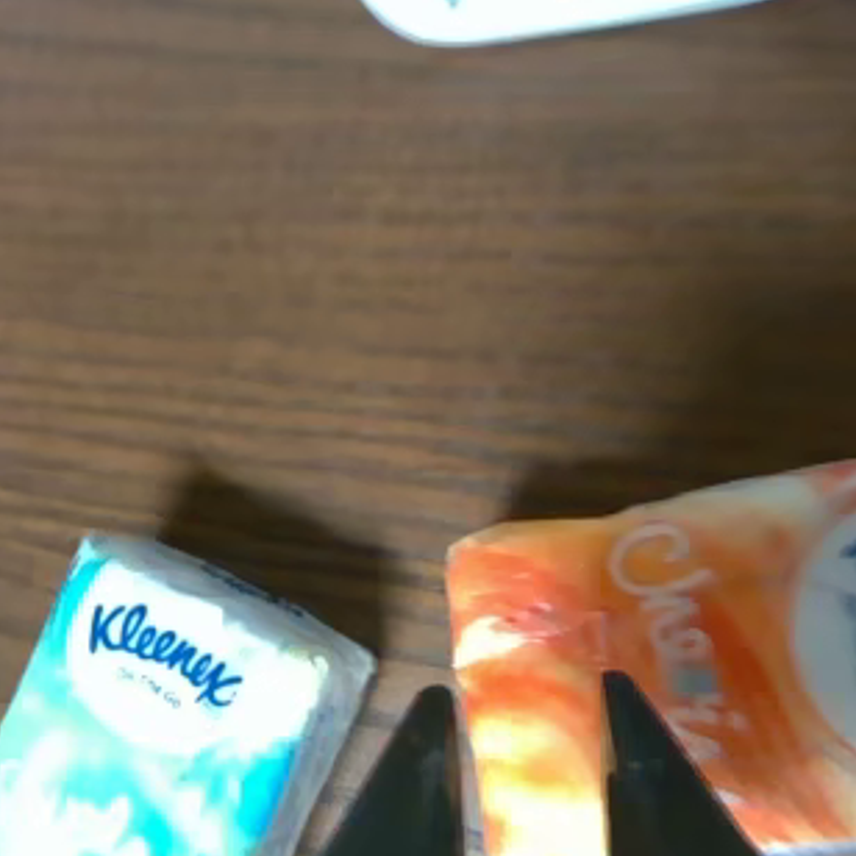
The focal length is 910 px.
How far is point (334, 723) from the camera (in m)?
0.153
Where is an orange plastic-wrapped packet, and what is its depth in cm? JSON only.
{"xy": [762, 590], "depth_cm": 12.0}
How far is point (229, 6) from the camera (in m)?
0.196
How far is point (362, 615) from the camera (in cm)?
17.0
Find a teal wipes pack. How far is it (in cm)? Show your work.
Pixel: (187, 701)
Endpoints: (4, 725), (291, 852)
Size in the image = sqrt((291 - 4)^2 + (852 - 725)^2) = 314 px
Actual size ≈ 5.2 cm
Distance from the camera = focal length * actual size / size in the image = 910 * 5.2 / 314 = 15.1 cm
